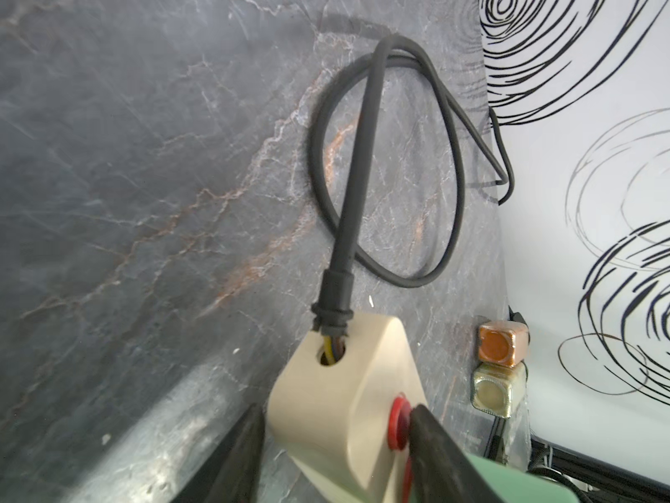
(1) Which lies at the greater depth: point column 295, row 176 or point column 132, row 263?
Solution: Point column 295, row 176
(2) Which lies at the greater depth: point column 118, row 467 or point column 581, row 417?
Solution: Point column 581, row 417
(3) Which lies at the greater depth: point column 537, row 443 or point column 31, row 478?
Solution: Point column 537, row 443
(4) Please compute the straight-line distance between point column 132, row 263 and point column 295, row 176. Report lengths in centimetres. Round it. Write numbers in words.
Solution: Eight centimetres
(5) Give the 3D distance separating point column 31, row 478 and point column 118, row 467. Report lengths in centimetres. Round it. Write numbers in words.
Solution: Two centimetres
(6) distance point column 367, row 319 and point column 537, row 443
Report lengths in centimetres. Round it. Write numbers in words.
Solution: Seventy-nine centimetres
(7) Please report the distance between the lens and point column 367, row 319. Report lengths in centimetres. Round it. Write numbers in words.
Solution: Nine centimetres
